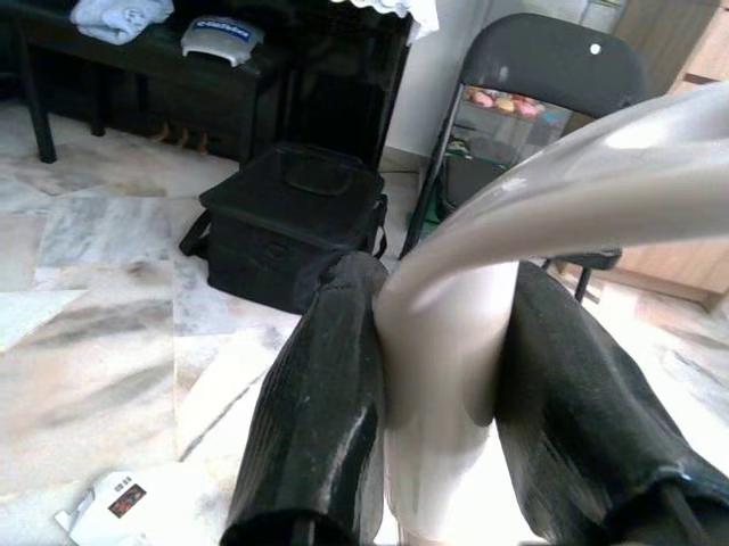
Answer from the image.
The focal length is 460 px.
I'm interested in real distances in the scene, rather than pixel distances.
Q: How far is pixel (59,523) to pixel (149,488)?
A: Best guess: 11.8 cm.
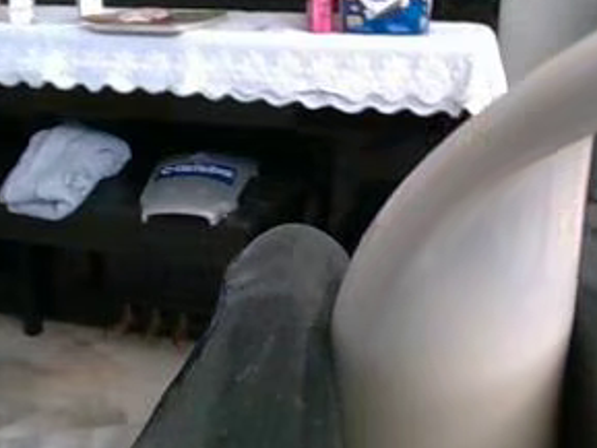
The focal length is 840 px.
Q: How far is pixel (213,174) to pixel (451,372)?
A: Best guess: 130.5 cm.
